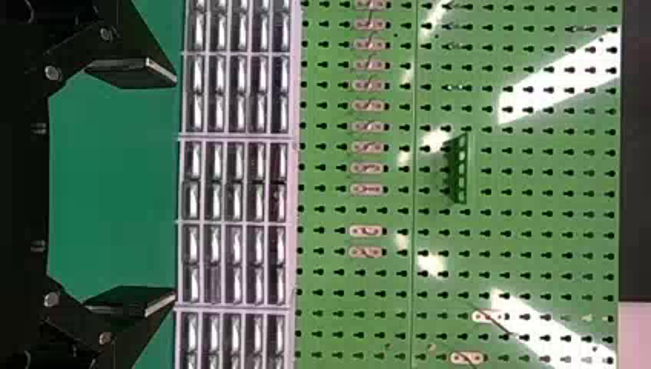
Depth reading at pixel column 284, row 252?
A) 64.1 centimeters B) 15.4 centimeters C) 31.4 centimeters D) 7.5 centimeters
A
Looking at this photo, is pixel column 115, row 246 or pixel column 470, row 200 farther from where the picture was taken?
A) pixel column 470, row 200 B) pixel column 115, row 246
A
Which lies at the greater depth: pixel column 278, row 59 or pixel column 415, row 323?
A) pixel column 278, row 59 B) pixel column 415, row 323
B
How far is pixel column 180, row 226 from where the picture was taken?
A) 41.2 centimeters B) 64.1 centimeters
B
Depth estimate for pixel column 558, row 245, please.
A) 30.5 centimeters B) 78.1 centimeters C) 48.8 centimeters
B
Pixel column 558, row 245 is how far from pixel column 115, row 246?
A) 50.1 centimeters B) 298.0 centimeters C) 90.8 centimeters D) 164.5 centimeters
C
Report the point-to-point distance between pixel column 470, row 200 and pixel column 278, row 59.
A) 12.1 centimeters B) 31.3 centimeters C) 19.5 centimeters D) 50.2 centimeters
D
